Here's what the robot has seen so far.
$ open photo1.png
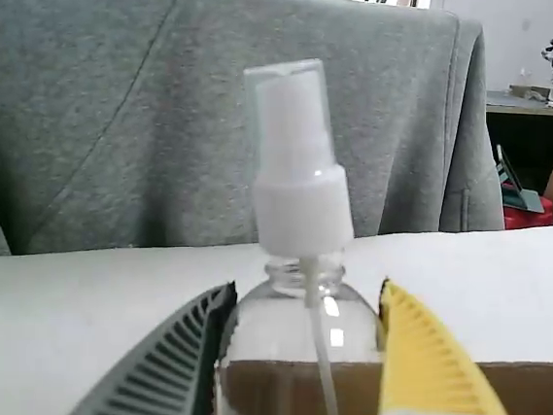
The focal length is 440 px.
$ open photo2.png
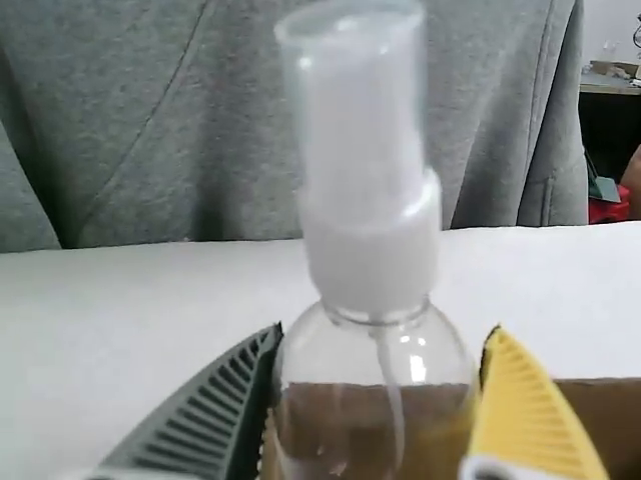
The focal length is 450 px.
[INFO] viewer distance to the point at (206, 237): 12.8 inches
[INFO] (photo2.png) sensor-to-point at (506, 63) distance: 13.0 inches
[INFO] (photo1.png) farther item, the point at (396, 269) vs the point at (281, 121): the point at (396, 269)
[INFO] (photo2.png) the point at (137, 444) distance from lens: 3.1 inches
